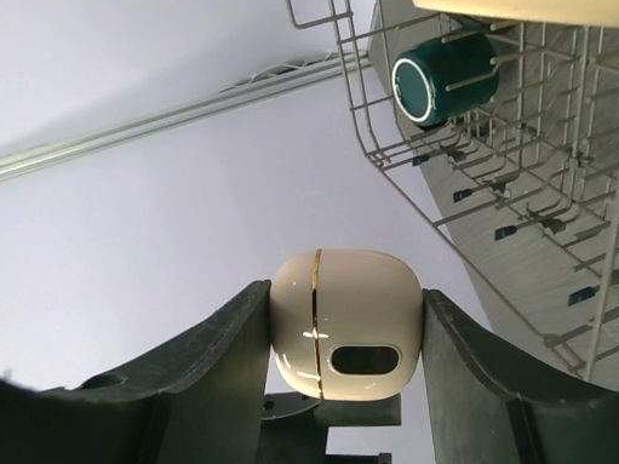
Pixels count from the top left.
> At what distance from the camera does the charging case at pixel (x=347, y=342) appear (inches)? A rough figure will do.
Roughly 5 in from the viewpoint.
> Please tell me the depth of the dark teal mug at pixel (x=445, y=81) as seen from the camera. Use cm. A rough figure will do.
Depth: 48 cm.
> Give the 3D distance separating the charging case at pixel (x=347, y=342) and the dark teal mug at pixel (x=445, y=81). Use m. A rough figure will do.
I get 0.41 m.
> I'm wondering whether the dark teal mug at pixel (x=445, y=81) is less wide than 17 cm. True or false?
True.
